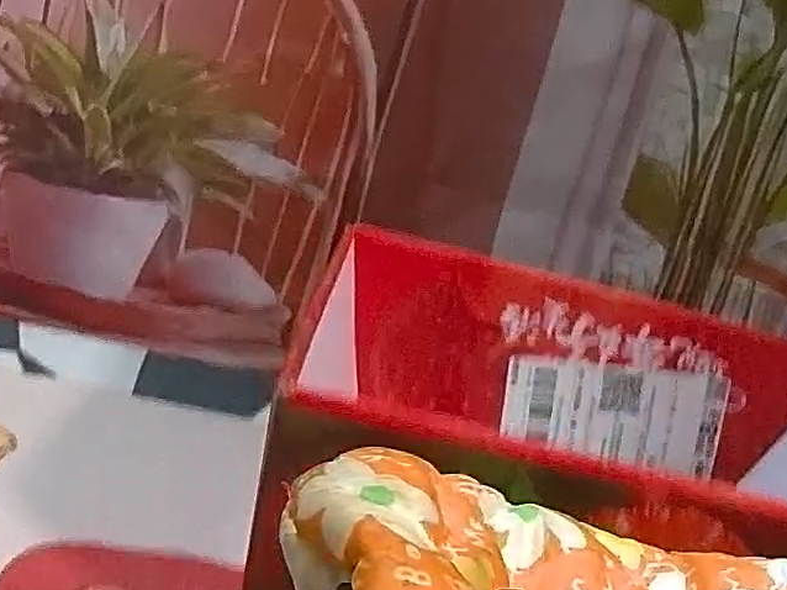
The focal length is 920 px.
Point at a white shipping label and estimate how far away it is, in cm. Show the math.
Location: (601, 410)
Opposite edges: (506, 388), (721, 427)
Size in pixels = √((721 - 506)² + (427 - 388)²) = 219 px
True size ≈ 12.8 cm
Distance from the camera = focal length × true size / size in pixels = 920 × 12.8 / 219 = 53.8 cm
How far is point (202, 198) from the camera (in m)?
0.681
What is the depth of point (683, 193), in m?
0.706
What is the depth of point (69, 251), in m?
0.687
